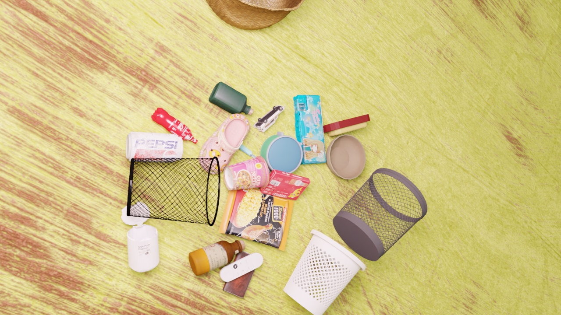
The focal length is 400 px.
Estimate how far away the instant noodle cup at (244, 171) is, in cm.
116.6
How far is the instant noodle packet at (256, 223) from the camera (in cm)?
120.9
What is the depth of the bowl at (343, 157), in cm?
136.5
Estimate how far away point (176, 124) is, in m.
1.097
